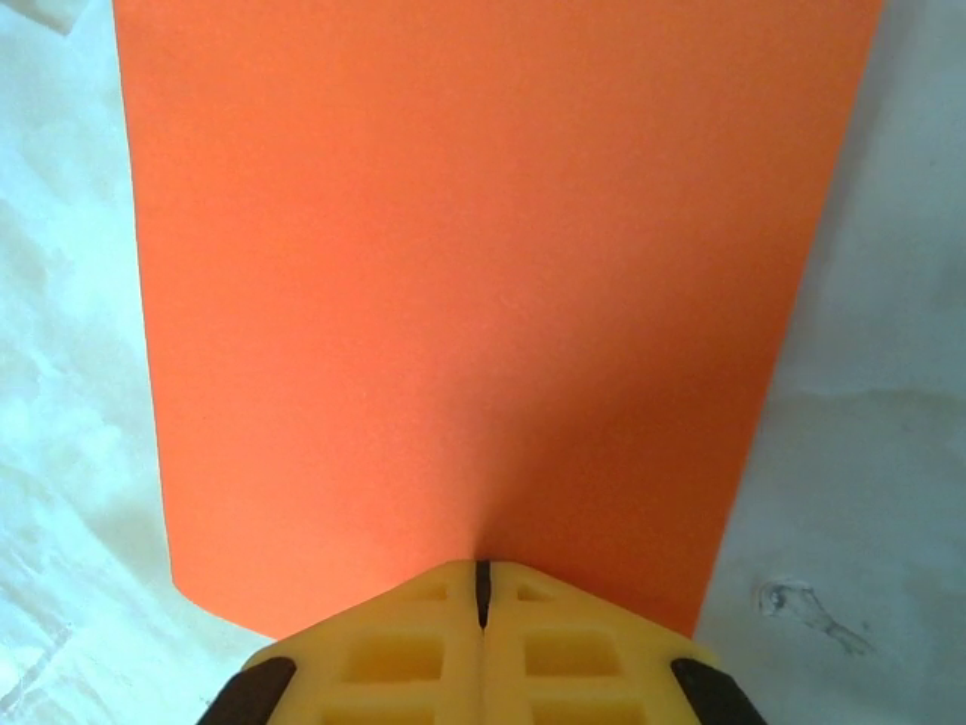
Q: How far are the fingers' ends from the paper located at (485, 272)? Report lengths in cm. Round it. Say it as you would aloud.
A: five centimetres
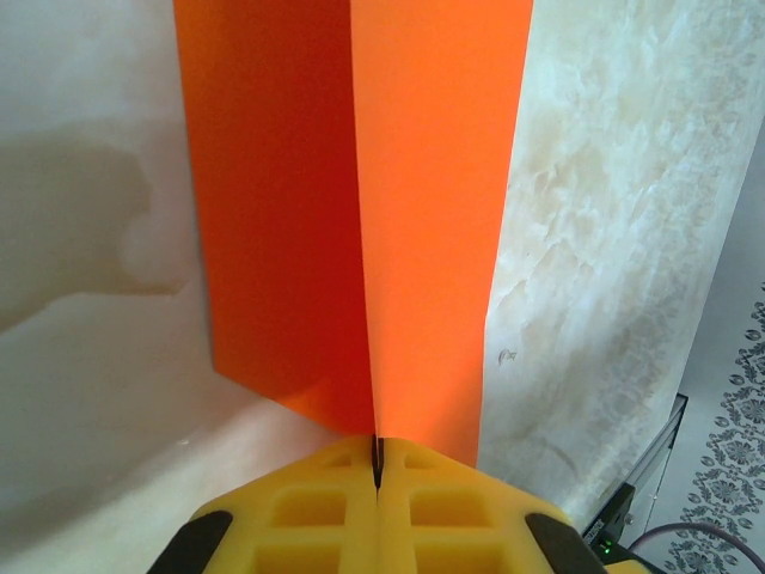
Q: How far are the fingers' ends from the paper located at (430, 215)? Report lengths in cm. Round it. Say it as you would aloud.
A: six centimetres
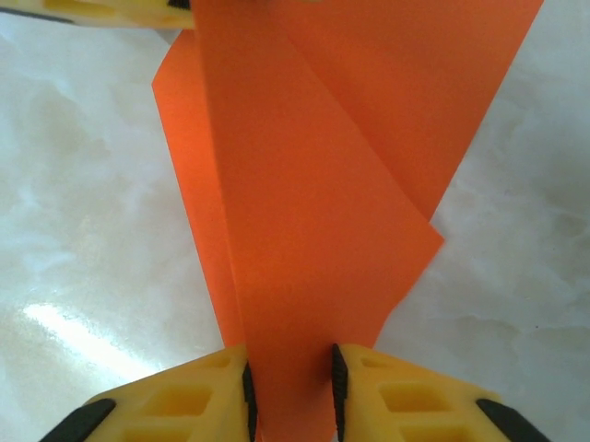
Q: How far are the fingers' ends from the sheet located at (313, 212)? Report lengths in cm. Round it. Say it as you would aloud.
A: four centimetres
